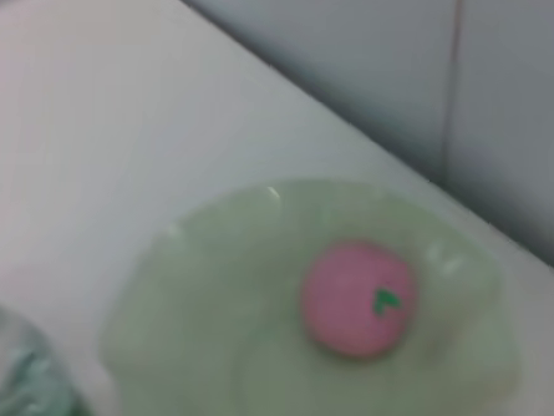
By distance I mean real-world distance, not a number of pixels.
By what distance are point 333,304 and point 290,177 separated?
0.522ft

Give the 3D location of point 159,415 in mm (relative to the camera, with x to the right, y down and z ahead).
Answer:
(-61, 108, 393)

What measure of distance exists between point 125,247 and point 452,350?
23.4 cm

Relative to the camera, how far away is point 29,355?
31.8 centimetres

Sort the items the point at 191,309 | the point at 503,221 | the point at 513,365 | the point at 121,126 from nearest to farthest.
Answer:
the point at 513,365, the point at 191,309, the point at 503,221, the point at 121,126

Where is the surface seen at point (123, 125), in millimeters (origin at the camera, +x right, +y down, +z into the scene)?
(-120, -65, 607)

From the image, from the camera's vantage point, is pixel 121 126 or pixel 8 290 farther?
pixel 121 126

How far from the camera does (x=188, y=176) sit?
0.562m

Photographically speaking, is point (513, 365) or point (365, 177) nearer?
point (513, 365)

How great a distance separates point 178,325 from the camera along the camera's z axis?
1.433ft

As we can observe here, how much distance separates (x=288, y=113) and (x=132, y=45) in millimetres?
171

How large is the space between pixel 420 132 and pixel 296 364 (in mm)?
206

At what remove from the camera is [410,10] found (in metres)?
0.485

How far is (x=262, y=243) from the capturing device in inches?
18.26

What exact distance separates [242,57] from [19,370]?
399 mm

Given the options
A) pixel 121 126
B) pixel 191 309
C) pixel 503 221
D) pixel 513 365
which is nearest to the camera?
pixel 513 365

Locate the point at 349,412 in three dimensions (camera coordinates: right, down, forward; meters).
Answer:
(0.040, 0.115, 0.417)

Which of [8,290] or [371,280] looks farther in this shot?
[8,290]

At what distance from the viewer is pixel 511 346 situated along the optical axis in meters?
0.383

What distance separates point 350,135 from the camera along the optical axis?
57.6cm

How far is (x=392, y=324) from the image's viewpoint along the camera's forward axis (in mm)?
411

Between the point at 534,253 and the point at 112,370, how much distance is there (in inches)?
11.42

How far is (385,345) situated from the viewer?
41.6 cm
